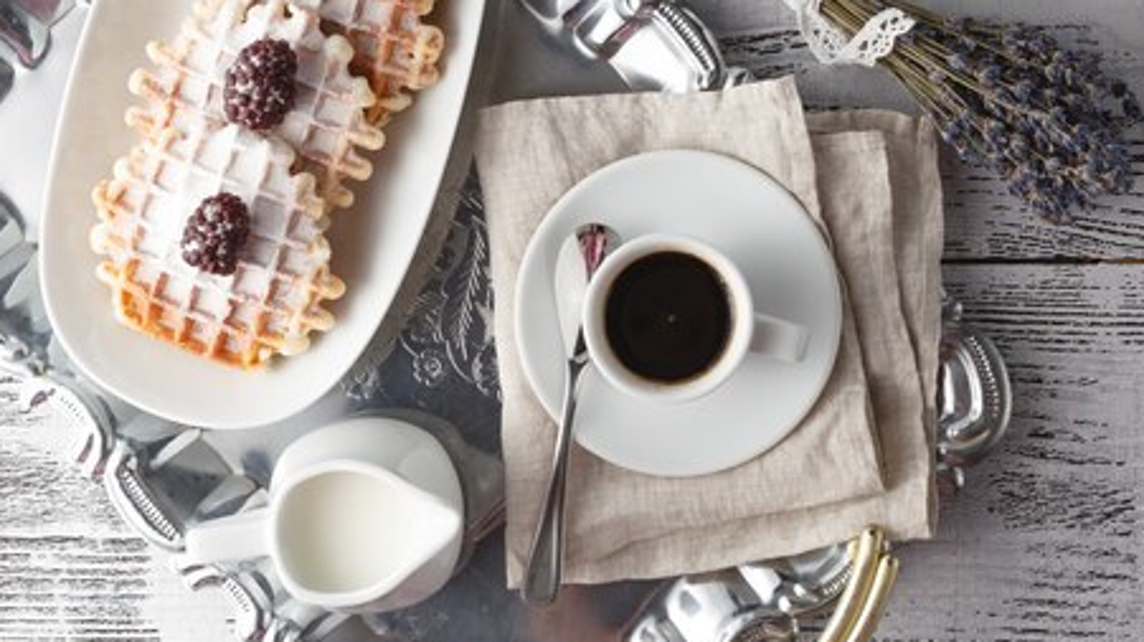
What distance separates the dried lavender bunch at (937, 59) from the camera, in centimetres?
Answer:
90.7 cm
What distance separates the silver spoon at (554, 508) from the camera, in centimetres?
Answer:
88.3 cm
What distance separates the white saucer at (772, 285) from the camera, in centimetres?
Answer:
89.6 cm
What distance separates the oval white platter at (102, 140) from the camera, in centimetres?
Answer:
90.6 cm
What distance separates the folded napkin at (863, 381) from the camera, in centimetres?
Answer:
89.9 cm
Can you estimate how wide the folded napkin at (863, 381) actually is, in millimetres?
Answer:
170 mm
